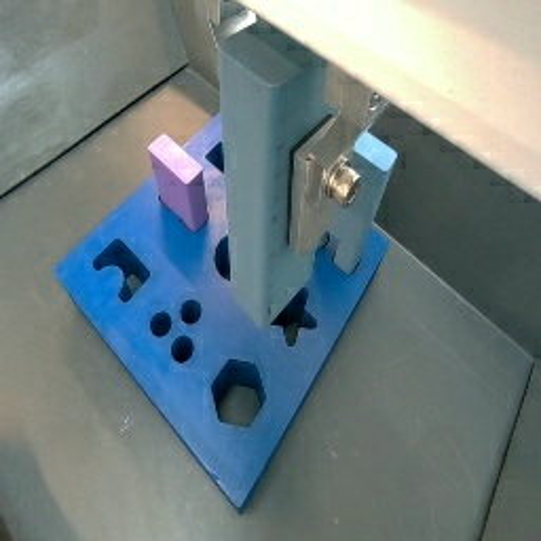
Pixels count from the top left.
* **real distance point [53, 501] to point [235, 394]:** 16 centimeters
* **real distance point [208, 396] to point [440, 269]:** 28 centimeters
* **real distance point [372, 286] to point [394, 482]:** 15 centimeters
